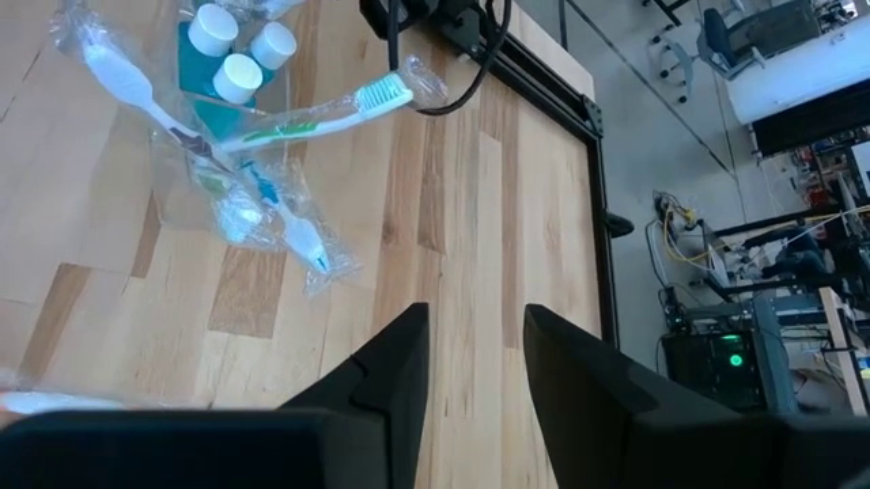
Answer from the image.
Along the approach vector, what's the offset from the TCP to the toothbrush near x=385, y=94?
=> That'd be 0.129 m.
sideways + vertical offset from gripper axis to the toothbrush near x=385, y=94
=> It's 0.035 m to the left and 0.050 m up.
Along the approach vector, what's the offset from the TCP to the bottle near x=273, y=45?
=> That'd be 0.206 m.
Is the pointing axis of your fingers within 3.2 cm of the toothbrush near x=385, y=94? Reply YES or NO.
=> NO.
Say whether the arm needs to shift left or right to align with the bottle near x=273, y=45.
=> Should be left.
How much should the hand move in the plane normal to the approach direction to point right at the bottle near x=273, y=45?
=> The in-plane displacement from the gripper axis to the bottle near x=273, y=45 amounts to 0.112 m to the left and 0.077 m up.
